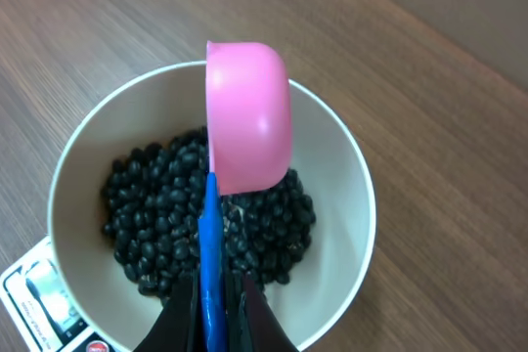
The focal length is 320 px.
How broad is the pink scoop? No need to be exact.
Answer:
About 3 cm
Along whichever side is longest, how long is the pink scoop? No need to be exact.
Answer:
About 7 cm
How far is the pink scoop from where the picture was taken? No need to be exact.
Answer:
About 13 cm
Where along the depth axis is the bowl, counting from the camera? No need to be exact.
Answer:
About 21 cm
